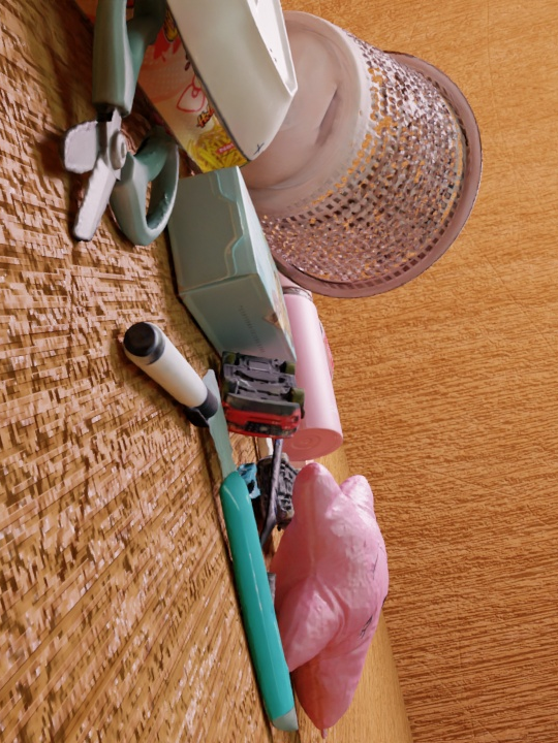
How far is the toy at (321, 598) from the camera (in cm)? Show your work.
Edge pixels: (361, 474), (298, 702)
True span across the line of sight ≈ 16.1 cm
Span in pixels = √((361 - 298)² + (702 - 474)²) = 237 px
Focal length ≈ 950 px
Distance = focal length · true span / span in pixels = 950 · 16.1 / 237 = 64.5 cm
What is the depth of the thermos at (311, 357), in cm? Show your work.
Edge pixels: (296, 284), (301, 464)
True span across the line of sight ≈ 17.1 cm
Span in pixels = √((301 - 296)² + (464 - 284)²) = 180 px
Distance = focal length · true span / span in pixels = 950 · 17.1 / 180 = 90.3 cm
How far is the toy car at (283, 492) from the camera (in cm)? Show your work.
Edge pixels: (285, 452), (279, 529)
True span across the line of sight ≈ 5.7 cm
Span in pixels = √((285 - 279)² + (529 - 452)²) = 77 px
Distance = focal length · true span / span in pixels = 950 · 5.7 / 77 = 70.3 cm
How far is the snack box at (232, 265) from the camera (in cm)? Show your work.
Edge pixels: (201, 173), (244, 354)
True span across the line of sight ≈ 12.4 cm
Span in pixels = √((244 - 201)² + (354 - 173)²) = 186 px
Distance = focal length · true span / span in pixels = 950 · 12.4 / 186 = 63.3 cm
